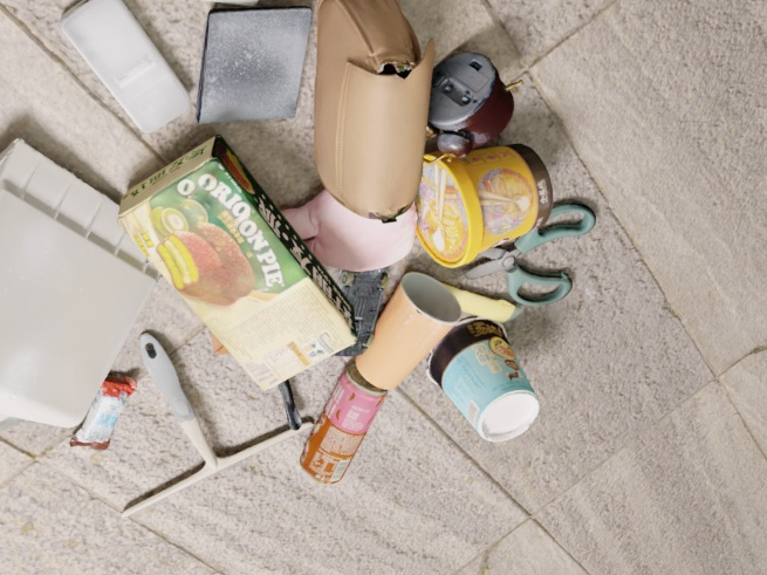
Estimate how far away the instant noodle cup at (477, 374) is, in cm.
126.4
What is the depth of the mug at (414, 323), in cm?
120.2
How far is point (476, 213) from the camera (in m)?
1.051
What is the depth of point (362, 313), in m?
1.159
